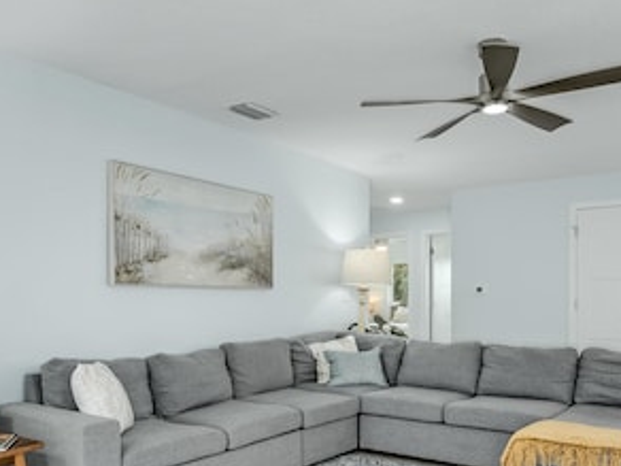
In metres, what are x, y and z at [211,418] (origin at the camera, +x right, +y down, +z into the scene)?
(-0.59, 1.11, 3.58)

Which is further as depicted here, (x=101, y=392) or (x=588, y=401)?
(x=588, y=401)

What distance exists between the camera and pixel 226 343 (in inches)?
180

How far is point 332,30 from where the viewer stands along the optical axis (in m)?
3.16

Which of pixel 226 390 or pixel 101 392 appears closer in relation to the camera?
pixel 101 392

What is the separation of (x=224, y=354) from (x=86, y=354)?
0.99 meters

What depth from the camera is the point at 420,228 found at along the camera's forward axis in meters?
9.23

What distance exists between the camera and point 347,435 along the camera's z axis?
4.34 metres

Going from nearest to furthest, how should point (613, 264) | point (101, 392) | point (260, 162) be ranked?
point (101, 392)
point (260, 162)
point (613, 264)

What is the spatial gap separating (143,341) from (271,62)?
1.99m

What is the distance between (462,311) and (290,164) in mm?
2930

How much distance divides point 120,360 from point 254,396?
3.47ft

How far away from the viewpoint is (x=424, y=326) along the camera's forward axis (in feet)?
29.3

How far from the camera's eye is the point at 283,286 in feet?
17.7

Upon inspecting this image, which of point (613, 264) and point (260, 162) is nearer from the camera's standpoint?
point (260, 162)

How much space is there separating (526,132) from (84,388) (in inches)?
147

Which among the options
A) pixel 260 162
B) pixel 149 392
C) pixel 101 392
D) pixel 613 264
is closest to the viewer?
pixel 101 392

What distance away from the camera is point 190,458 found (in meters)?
3.14

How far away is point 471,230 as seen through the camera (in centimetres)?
717

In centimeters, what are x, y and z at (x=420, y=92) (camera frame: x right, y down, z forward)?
(69, -86, 400)

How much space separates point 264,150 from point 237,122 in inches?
21.7

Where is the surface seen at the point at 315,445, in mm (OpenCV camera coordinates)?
(37, 1448, 4030)

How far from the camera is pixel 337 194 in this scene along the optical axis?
20.2ft
